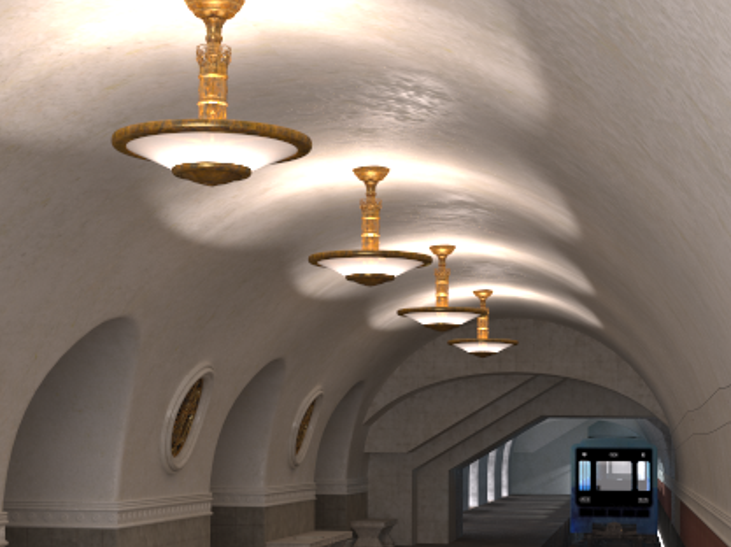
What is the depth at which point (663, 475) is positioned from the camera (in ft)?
127

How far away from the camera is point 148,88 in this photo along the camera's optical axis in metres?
9.34

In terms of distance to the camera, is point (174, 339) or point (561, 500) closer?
point (174, 339)

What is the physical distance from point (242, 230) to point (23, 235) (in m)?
3.50

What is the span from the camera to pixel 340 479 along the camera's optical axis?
86.5ft

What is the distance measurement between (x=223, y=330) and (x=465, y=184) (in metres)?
4.16

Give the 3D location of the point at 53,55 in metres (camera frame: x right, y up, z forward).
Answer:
(-1.66, 1.16, 8.31)

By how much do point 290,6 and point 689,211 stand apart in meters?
2.32

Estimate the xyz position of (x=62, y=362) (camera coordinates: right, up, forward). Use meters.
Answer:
(-2.81, -0.82, 14.34)

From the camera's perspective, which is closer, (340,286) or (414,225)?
(414,225)

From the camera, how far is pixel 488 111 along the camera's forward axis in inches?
367

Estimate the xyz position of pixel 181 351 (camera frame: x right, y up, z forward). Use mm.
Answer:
(-1816, -771, 15295)

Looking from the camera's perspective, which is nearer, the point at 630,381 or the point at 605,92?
the point at 605,92

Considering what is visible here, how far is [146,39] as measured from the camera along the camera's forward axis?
8.49m

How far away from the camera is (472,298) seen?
23192 mm

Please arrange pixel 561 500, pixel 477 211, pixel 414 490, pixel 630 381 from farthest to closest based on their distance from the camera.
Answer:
1. pixel 561 500
2. pixel 414 490
3. pixel 630 381
4. pixel 477 211

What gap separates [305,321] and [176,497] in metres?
3.26

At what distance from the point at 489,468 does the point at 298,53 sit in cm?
4706

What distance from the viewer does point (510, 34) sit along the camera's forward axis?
6.98 metres

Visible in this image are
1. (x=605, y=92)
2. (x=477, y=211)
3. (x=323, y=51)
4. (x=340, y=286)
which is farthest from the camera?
(x=340, y=286)

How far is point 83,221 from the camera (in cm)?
1102

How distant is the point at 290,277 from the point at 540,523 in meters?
22.6

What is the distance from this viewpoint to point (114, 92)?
30.2 feet
